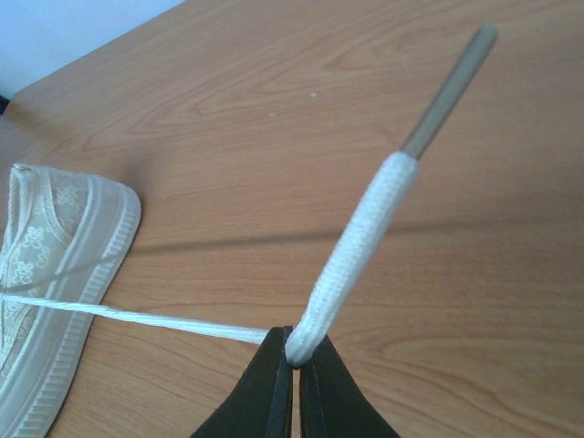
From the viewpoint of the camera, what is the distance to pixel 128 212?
305 millimetres

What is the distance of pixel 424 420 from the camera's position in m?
0.147

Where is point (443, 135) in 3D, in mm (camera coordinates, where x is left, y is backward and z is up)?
(-82, -193, 45)

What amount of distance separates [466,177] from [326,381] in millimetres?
149

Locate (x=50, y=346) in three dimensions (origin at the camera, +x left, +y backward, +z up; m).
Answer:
(0.178, -0.260, -0.094)

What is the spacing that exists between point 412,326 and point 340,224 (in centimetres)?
6.8

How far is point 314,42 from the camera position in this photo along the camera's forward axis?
0.282 m

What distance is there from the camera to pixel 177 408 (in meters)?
0.214

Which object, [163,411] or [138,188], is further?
[138,188]

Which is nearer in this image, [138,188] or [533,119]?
[533,119]

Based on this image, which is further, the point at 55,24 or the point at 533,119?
the point at 55,24

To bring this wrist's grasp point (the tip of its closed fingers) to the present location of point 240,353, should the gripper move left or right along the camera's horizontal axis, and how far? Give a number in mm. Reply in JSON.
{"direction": "left", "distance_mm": 31}

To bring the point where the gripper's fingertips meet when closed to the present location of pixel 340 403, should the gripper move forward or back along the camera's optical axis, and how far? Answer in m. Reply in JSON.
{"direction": "back", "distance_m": 0.039}

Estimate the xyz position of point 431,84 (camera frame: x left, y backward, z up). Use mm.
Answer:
(-82, -210, 79)

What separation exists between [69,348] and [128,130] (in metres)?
0.231

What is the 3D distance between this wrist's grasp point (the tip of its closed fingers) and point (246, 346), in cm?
12.1

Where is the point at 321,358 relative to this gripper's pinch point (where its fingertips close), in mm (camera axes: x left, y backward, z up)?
(-5, 23, 6)

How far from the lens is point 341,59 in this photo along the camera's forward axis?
25.7 centimetres

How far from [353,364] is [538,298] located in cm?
8.4

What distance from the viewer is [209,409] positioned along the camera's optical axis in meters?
0.203

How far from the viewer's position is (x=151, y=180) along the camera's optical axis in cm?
32.7

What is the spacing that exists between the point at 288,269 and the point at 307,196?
47 millimetres

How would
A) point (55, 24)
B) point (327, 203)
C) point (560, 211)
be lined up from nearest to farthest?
1. point (560, 211)
2. point (327, 203)
3. point (55, 24)

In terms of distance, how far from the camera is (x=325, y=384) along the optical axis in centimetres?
6.2

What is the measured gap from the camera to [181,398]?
21.6 centimetres

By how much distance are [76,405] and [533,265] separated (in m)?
0.308

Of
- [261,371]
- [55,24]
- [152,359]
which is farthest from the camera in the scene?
[55,24]
